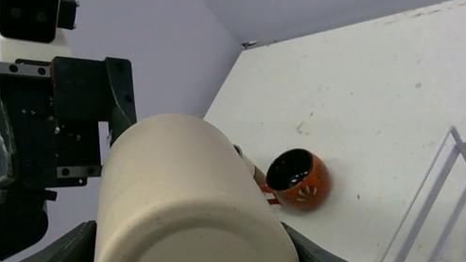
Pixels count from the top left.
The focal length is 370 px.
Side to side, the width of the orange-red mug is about 88 millimetres.
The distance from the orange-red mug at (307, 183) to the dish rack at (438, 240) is 157 millimetres.
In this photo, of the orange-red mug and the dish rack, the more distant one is the orange-red mug.
